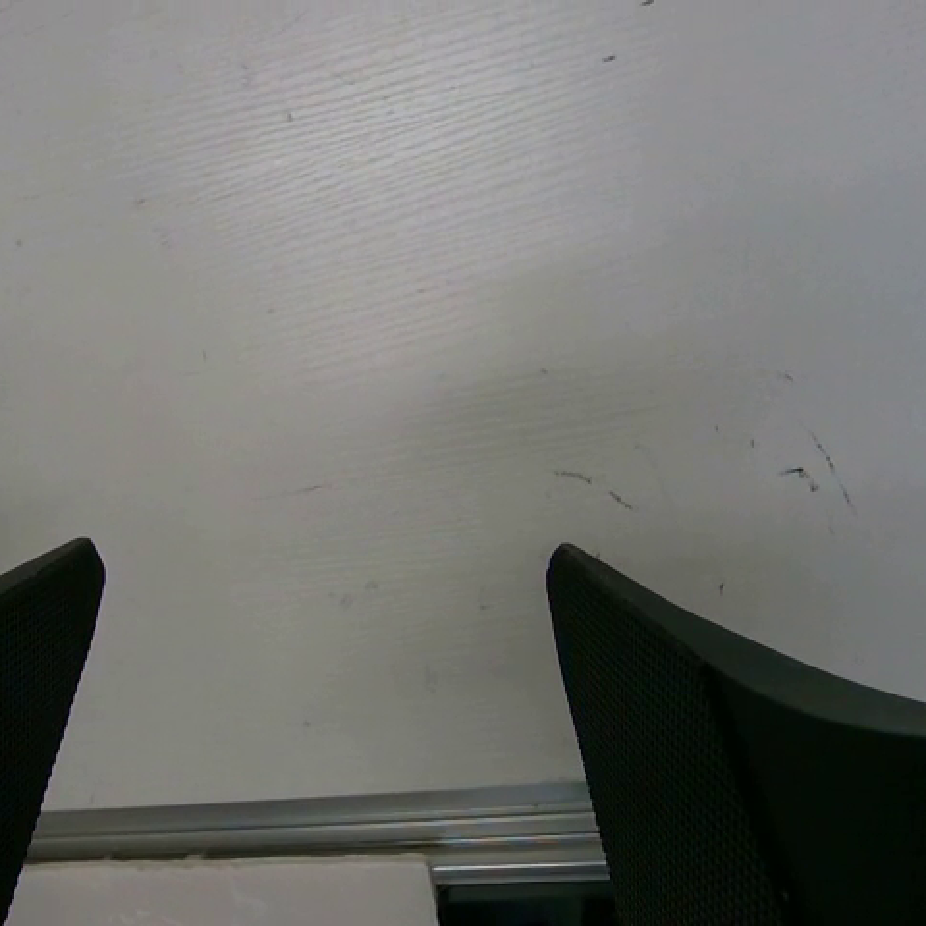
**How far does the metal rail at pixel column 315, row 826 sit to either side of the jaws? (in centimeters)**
left 1.3cm

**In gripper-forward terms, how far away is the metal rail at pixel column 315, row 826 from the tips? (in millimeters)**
19mm

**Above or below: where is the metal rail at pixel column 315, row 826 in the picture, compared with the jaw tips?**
below

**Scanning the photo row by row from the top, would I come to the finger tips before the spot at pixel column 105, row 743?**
yes

